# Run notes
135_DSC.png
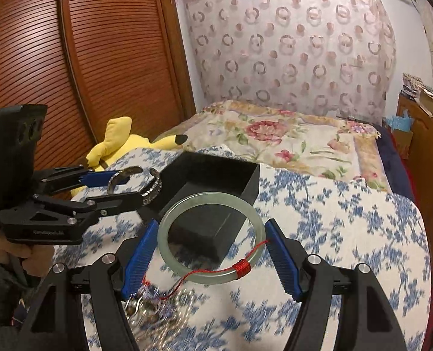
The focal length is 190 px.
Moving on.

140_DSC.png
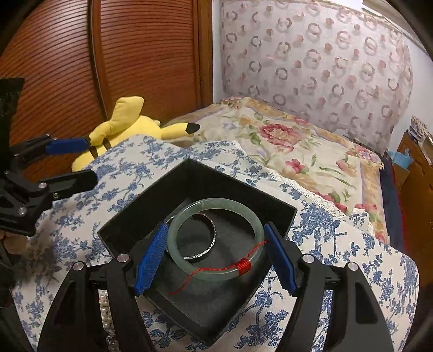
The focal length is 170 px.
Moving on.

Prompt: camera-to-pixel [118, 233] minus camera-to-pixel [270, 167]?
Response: about -0.534 m

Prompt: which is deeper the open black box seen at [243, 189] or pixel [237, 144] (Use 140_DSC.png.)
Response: pixel [237, 144]

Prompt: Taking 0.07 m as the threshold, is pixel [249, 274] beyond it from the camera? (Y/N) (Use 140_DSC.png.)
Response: Y

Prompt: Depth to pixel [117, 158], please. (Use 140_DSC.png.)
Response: about 0.292 m

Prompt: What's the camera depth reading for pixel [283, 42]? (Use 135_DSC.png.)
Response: about 1.425 m

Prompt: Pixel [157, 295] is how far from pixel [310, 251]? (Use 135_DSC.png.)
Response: about 0.185 m

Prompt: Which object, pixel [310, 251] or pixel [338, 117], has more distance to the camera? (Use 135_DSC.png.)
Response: pixel [338, 117]

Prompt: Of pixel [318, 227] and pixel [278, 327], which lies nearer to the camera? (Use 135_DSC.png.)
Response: pixel [278, 327]

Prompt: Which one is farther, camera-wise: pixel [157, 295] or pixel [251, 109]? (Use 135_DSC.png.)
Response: pixel [251, 109]

